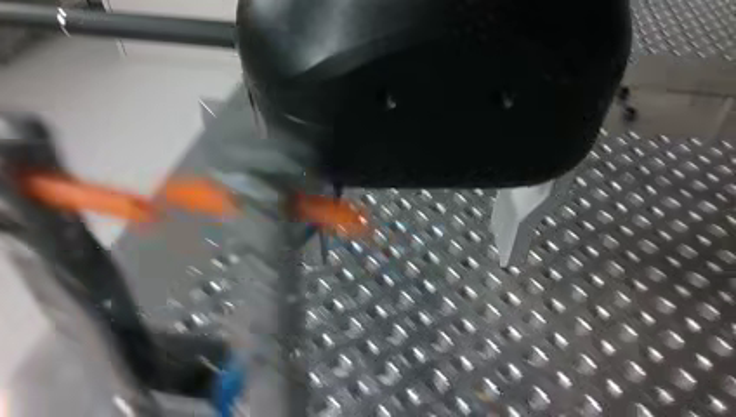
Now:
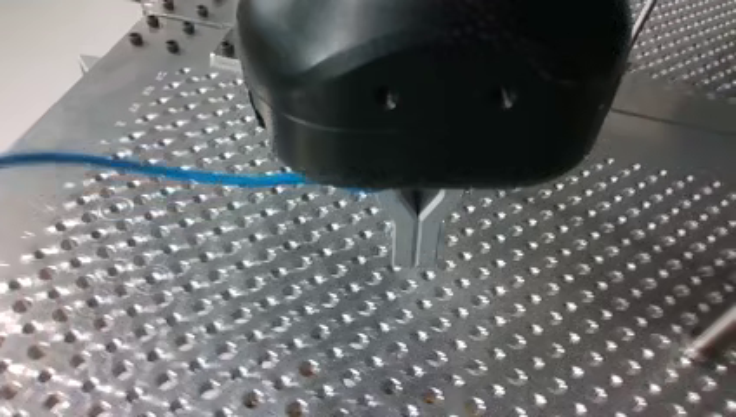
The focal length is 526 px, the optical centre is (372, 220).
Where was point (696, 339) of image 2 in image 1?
out of view
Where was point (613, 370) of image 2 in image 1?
out of view
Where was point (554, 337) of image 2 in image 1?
out of view
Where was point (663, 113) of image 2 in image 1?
out of view
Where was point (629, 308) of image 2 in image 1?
out of view
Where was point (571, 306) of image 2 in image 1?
out of view
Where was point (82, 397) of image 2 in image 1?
out of view
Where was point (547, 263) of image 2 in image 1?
out of view
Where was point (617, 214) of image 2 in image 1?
out of view
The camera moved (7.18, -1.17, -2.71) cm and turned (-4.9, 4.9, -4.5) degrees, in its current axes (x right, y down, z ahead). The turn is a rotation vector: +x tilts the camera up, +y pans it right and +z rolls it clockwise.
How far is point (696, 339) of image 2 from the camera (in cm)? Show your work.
Same point in image 1: out of view, so can't triangulate
Estimated depth: about 28.5 cm
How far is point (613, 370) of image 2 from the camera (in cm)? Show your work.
Same point in image 1: out of view, so can't triangulate
Estimated depth: about 27.0 cm
